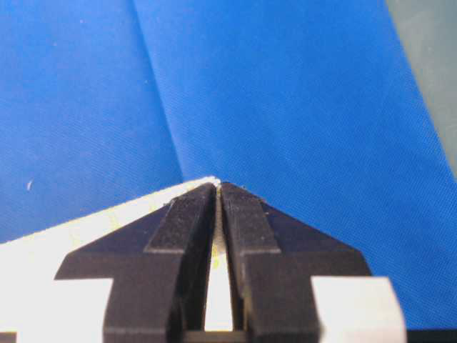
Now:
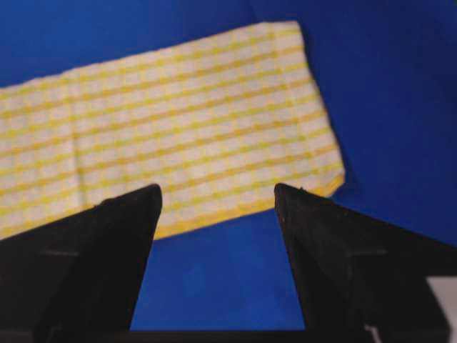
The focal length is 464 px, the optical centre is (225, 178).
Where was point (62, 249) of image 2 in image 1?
on the gripper
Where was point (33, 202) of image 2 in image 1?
out of view
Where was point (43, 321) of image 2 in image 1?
on the gripper
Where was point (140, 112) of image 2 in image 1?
out of view
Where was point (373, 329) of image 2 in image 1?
on the gripper
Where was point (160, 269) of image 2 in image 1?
out of view
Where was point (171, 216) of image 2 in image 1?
out of view
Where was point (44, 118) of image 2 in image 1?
out of view
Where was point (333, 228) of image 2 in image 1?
on the gripper
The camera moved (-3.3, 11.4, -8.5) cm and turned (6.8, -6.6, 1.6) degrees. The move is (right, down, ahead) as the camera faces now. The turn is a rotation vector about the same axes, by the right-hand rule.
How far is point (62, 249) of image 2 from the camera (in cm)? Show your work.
Same point in image 1: it moves with the camera, so can't triangulate
Depth by eye ≈ 9.3 cm
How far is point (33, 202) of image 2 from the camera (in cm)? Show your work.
Same point in image 1: out of view, so can't triangulate
Depth by eye ≈ 29.1 cm
